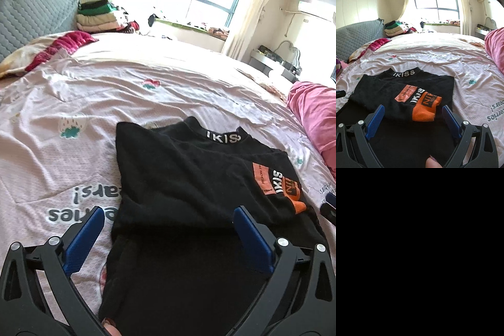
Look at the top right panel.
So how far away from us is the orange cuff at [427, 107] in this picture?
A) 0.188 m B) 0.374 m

A)

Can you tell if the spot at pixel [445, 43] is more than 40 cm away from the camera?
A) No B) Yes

B)

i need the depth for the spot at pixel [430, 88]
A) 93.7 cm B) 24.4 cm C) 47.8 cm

B)

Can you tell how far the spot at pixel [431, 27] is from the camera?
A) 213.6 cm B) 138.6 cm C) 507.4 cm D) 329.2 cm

A)

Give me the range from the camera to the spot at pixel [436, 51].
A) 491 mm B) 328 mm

A)

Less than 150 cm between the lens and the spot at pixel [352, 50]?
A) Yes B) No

A)

